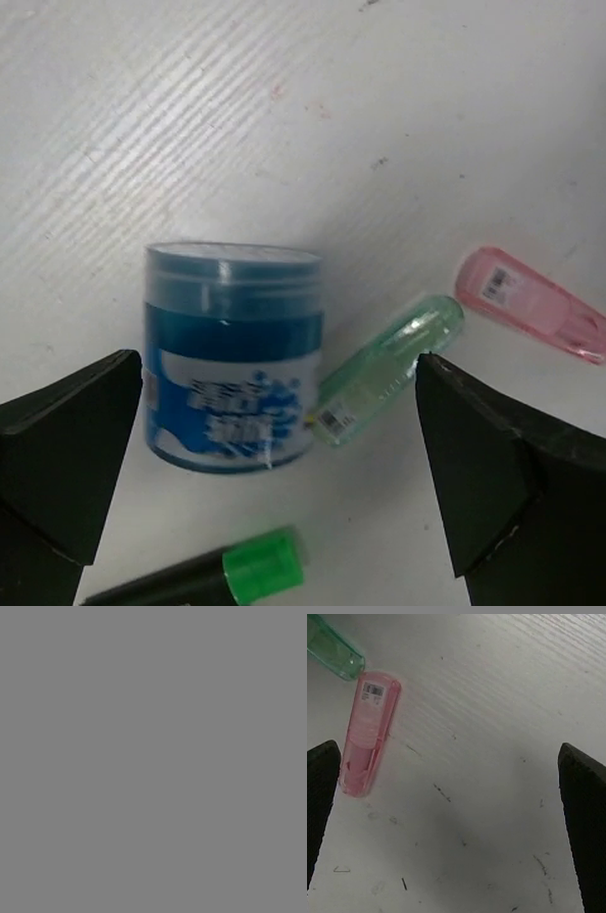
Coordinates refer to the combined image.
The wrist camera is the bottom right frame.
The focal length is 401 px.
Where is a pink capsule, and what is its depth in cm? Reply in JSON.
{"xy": [371, 733], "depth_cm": 25.8}
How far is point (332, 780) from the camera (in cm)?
14.3
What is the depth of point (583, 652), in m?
0.244
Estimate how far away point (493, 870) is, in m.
0.266
